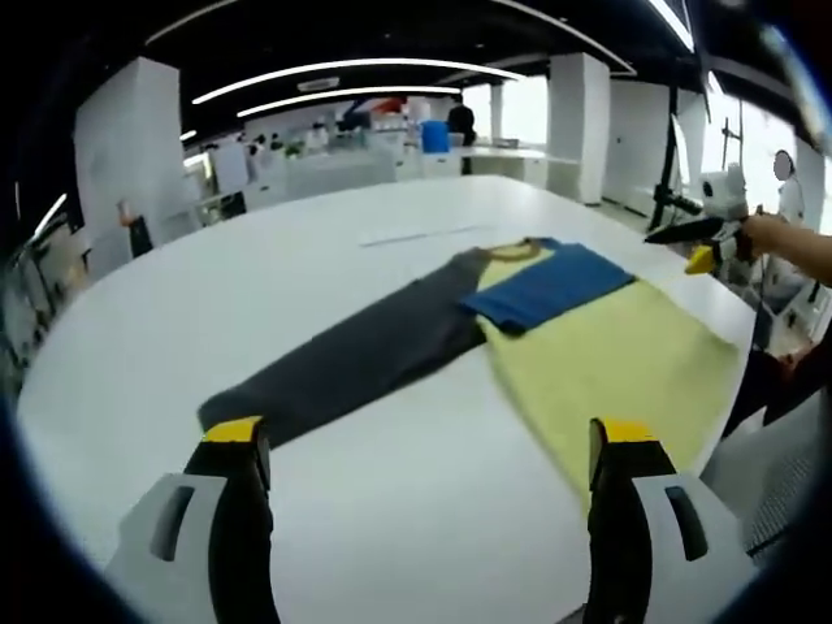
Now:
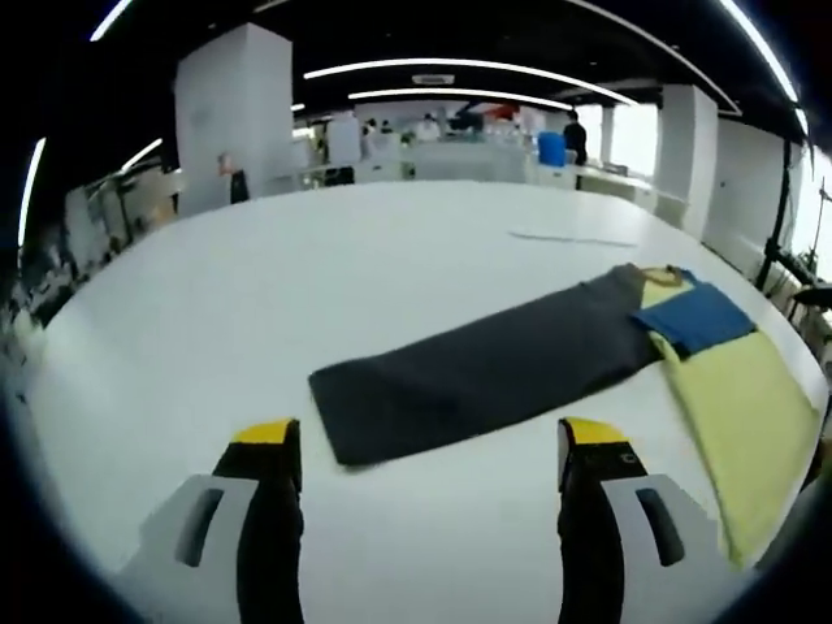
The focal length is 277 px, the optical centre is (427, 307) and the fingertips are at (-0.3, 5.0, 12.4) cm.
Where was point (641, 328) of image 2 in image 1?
[468, 313]
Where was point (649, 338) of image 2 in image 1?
[474, 322]
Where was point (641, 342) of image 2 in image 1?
[463, 328]
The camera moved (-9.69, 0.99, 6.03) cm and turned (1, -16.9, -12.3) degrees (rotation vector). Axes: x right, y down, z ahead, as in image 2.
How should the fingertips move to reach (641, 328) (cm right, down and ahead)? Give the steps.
In image 1: (468, 313)
Lens distortion: too large to triangulate
Estimated depth: about 23.5 cm
Right of the camera: about 23.5 cm
Down from the camera: about 2.2 cm
From the fingertips = (right, down, depth) - fingertips = (23.5, 2.2, 23.5) - (-0.3, 5.0, 12.4) = (23.8, -2.8, 11.1) cm
Is that point where the fingertips would close? no
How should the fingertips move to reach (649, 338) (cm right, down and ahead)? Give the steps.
In image 1: (474, 322)
Lens distortion: too large to triangulate
Estimated depth: about 22.2 cm
Right of the camera: about 23.6 cm
Down from the camera: about 3.3 cm
From the fingertips = (right, down, depth) - fingertips = (23.6, 3.3, 22.2) - (-0.3, 5.0, 12.4) = (23.9, -1.7, 9.8) cm
Is that point where the fingertips would close? no
